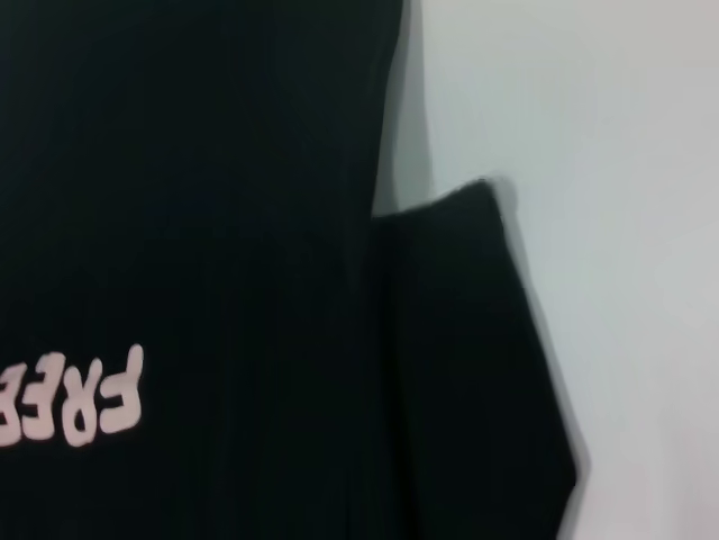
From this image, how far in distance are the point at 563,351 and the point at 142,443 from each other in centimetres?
22.9

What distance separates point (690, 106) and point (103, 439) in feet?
1.081

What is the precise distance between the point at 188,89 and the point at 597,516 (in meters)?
0.338

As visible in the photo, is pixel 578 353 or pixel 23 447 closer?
pixel 578 353

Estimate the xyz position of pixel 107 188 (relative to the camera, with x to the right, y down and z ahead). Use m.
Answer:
(-0.170, -0.055, 0.451)

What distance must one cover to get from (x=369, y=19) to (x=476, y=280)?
0.157m

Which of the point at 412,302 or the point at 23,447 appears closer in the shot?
the point at 412,302

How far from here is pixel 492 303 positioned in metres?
0.265

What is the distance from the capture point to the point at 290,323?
32.2 centimetres

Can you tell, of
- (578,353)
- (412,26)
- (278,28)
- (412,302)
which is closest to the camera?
(578,353)

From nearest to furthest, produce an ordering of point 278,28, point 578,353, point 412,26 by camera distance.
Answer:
point 578,353
point 412,26
point 278,28

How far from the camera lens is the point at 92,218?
45.1 centimetres

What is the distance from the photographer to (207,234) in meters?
0.378

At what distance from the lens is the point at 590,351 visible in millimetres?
240

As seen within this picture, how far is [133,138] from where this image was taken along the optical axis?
450 mm

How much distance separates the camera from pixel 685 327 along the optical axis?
0.224 meters

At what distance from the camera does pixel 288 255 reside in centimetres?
33.6

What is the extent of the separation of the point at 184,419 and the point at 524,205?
0.199 meters

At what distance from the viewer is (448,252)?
0.927 feet

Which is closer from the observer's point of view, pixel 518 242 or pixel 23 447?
pixel 518 242

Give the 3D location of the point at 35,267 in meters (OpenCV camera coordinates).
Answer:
(-0.229, -0.003, 0.475)

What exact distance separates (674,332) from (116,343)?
11.86 inches

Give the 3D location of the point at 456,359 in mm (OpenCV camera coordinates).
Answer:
(35, 34, 267)
